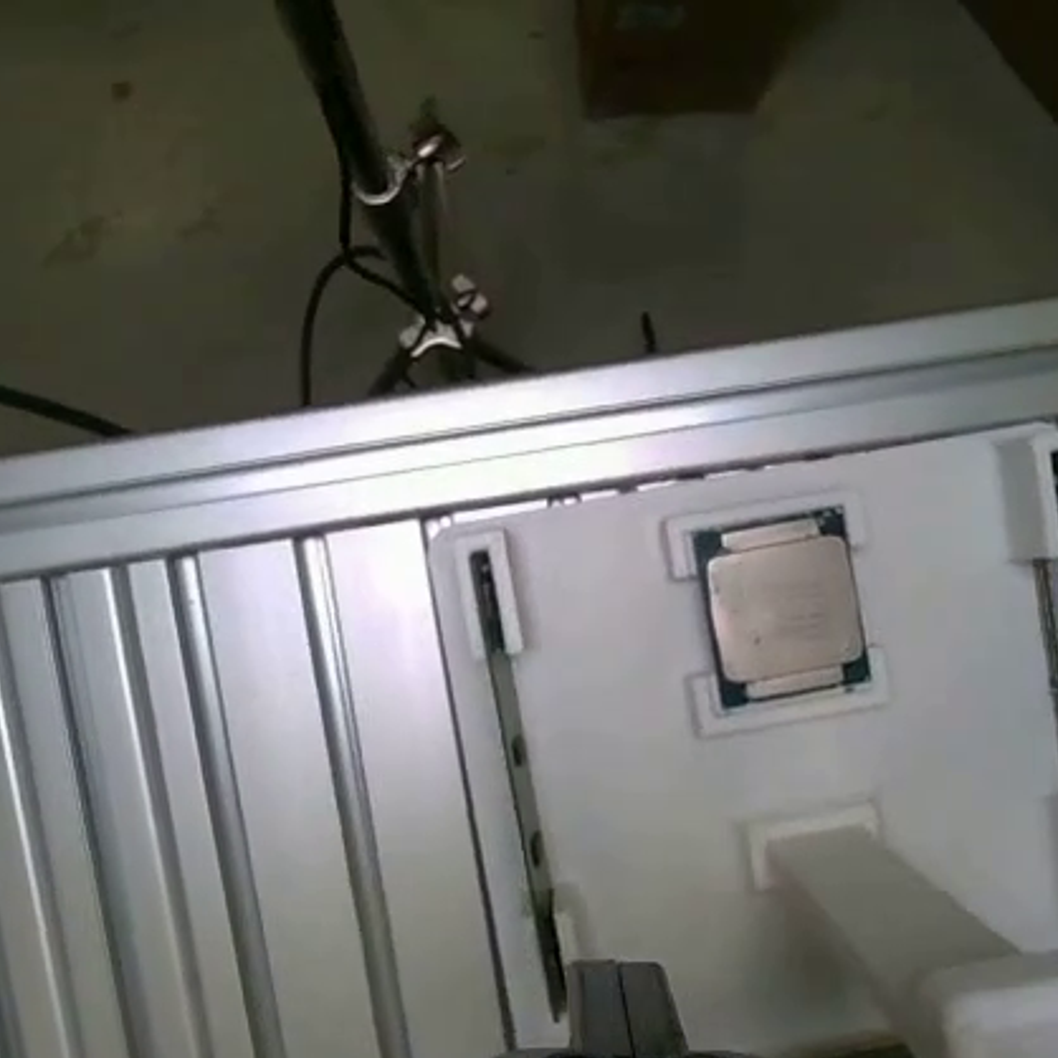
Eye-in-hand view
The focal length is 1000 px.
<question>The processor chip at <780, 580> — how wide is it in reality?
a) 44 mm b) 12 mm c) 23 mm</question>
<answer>a) 44 mm</answer>
